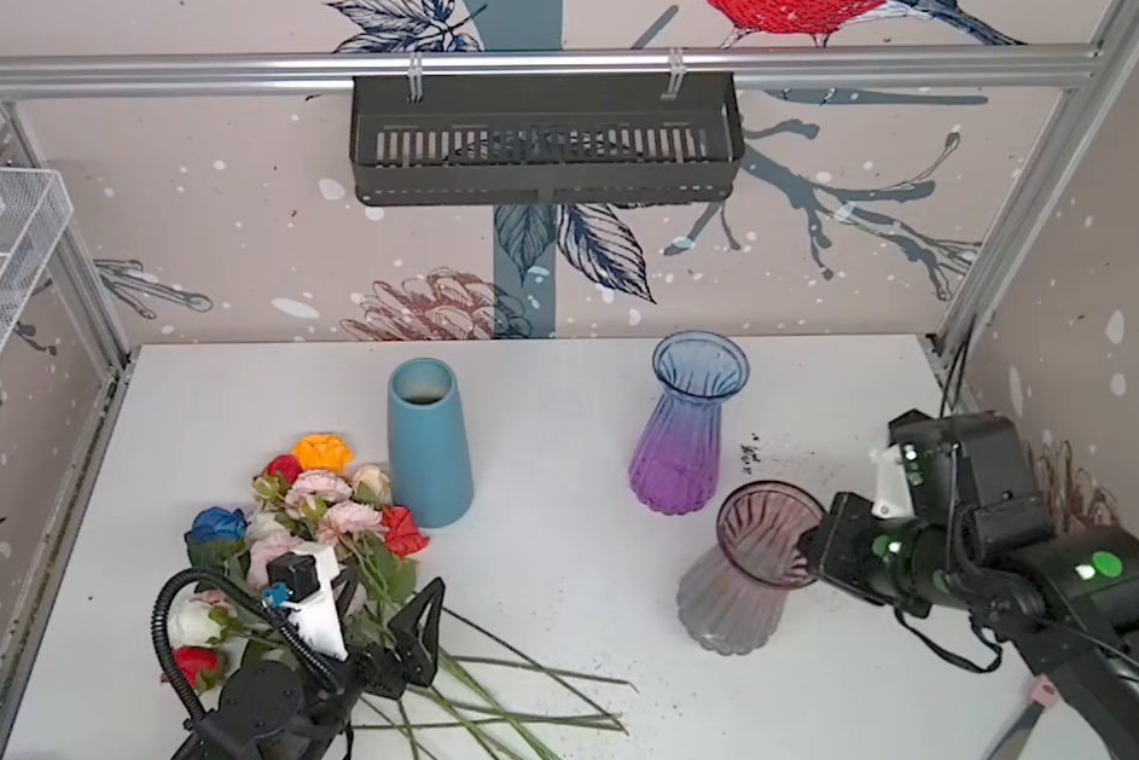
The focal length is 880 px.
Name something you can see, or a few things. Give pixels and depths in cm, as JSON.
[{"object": "teal ceramic vase", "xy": [434, 456], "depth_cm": 93.3}]
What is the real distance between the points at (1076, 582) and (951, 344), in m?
0.894
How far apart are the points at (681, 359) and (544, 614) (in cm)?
31.9
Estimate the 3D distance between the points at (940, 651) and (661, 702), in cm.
37.2
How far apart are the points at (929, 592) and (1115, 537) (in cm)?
11.7
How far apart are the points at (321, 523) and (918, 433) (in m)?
0.620
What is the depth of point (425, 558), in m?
1.022
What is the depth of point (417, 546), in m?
0.991
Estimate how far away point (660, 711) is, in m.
0.905
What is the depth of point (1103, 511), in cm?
97.1
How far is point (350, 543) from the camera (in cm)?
95.3
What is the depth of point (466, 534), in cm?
104.4
